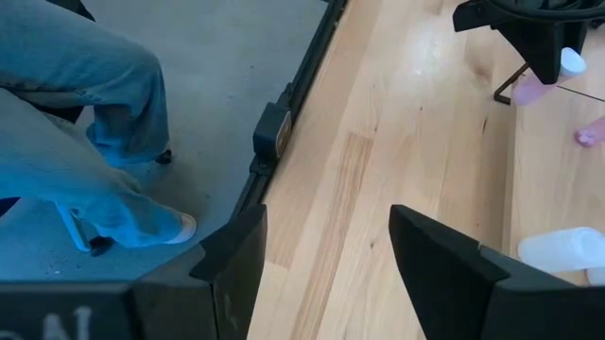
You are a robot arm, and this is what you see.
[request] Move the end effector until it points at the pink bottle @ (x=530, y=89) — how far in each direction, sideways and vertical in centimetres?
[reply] right 22.8 and up 2.4
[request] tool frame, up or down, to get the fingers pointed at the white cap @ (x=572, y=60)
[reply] up
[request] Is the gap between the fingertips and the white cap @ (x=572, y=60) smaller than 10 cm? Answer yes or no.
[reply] No
